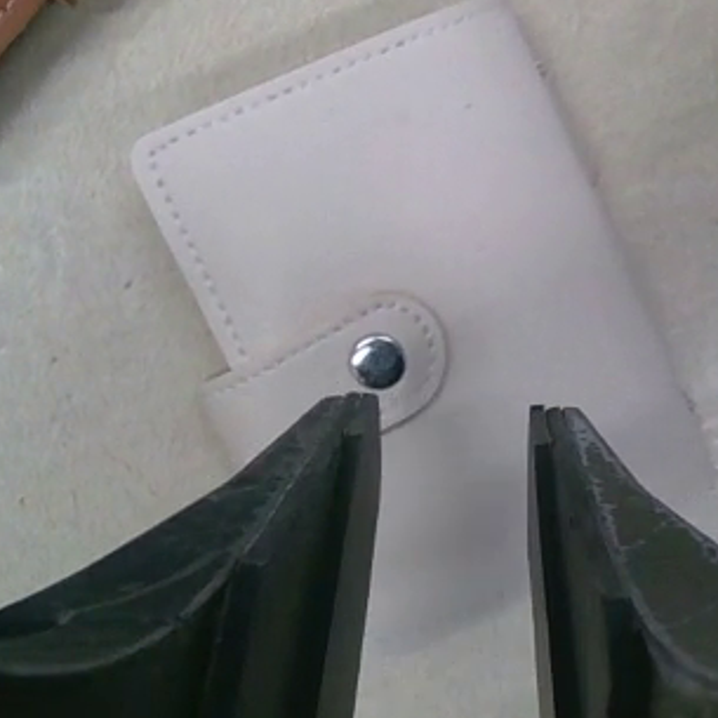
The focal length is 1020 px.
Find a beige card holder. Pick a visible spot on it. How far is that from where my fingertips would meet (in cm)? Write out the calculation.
Where the fingertips would meet: at (450, 425), depth ≈ 14.8 cm
Beige card holder: at (375, 208), depth ≈ 19.4 cm
Forward = object depth - fingertip depth = 19.4 - 14.8 = 4.6 cm
Right of the fingertips ≈ -1.7 cm
Down from the fingertips ≈ -3.4 cm
Total distance = √(forward² + right² + down²) = √(4.6² + (-1.7)² + (-3.4)²) = 6.0 cm
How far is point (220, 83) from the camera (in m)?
0.194
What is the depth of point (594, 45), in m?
0.206
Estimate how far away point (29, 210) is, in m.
0.189
